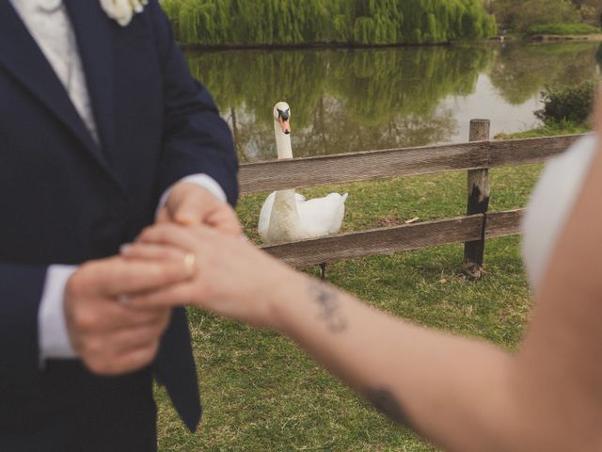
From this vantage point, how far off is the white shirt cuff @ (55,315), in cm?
83 centimetres
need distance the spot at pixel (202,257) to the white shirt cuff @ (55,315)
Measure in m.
0.16 metres
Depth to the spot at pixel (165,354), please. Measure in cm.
99 centimetres
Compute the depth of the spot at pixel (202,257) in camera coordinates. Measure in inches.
32 inches
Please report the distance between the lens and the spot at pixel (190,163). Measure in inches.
38 inches
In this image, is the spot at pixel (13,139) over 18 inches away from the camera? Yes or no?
yes
